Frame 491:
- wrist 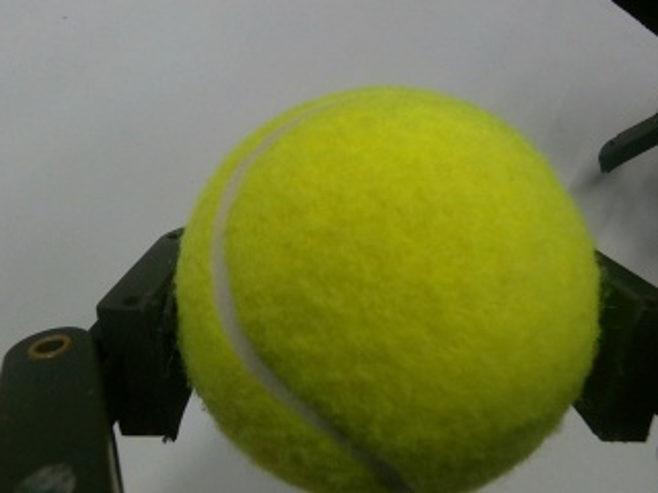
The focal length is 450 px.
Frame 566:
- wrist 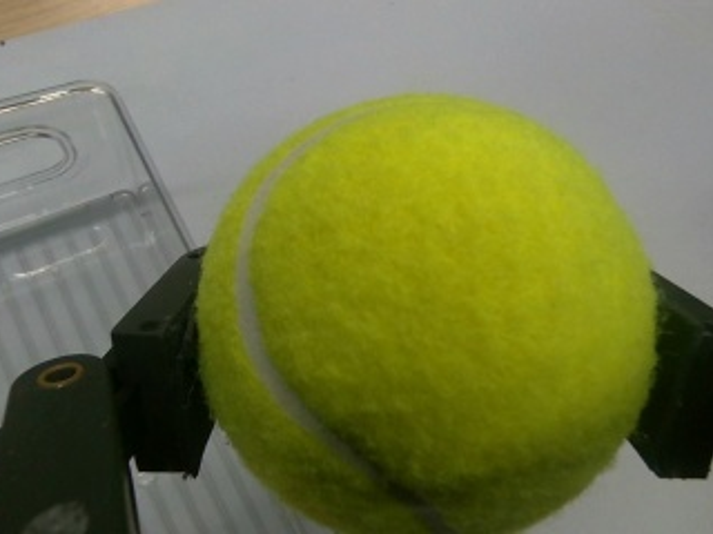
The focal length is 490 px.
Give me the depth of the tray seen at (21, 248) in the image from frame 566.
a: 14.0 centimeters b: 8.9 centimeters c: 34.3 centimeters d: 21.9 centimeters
d

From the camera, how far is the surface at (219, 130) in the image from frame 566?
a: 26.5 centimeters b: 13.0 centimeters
a

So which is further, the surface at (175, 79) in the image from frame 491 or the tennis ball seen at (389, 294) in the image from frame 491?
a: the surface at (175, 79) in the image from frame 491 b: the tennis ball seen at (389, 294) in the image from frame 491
a

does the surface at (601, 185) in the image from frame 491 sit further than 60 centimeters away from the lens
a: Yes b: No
b

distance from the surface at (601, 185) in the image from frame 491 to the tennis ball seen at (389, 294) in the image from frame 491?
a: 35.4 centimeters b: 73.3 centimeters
a

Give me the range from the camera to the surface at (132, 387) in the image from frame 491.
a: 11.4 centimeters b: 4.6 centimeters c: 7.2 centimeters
c

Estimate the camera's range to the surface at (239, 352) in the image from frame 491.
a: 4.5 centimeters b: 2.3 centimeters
a

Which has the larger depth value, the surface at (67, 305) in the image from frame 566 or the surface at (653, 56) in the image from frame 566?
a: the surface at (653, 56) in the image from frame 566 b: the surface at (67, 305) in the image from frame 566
a

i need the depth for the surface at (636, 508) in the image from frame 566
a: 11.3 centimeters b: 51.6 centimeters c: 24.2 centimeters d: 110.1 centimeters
c

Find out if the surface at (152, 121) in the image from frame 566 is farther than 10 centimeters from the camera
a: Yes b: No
a

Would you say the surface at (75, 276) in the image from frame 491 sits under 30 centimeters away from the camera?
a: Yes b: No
a

